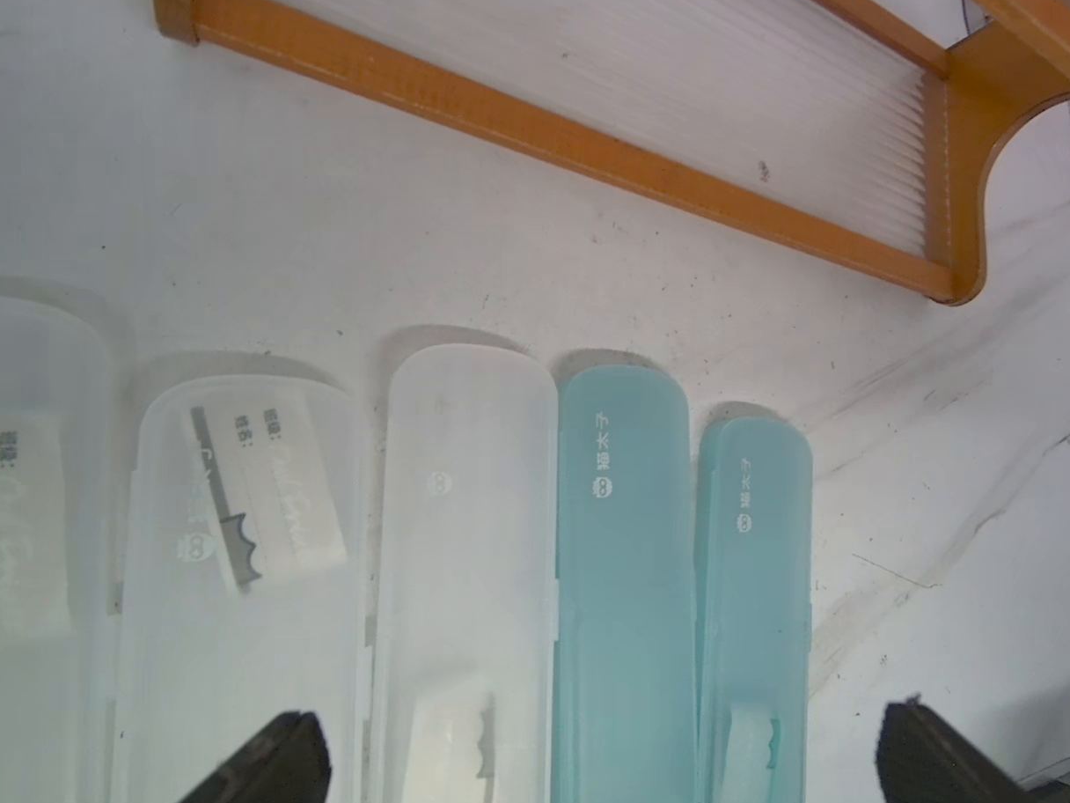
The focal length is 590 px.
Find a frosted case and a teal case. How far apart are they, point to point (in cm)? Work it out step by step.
Frosted case: pixel (459, 740), depth ≈ 25.6 cm
Teal case: pixel (623, 751), depth ≈ 27.9 cm
Offset across the image ≈ 7.4 cm
Depth offset = 27.9 - 25.6 = 2.3 cm
Straight-line distance = √(offset across the image² + depth offset²) = √(7.4² + 2.3²) = 7.7 cm
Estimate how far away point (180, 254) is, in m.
0.221
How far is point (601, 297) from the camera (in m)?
0.312
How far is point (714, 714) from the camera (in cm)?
31.6
